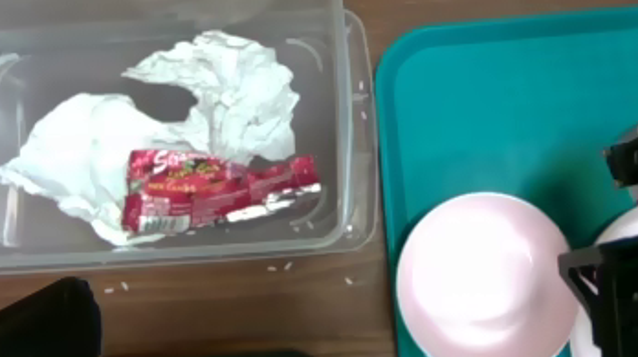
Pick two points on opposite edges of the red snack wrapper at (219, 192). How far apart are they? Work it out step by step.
Actual size ~ 12.6 cm
Opposite edges: (129, 192), (310, 192)
Size in the image = 310 - 129 = 181 px
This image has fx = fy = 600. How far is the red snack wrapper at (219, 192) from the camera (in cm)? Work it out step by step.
Distance from the camera = focal length * actual size / size in the image = 600 * 12.6 / 181 = 41.8 cm
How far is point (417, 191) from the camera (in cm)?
45.0
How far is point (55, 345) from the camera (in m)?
0.08
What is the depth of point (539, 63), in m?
0.48
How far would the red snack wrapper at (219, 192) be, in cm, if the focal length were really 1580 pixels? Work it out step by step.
Distance from the camera = focal length * actual size / size in the image = 1580 * 12.6 / 181 = 110.0 cm
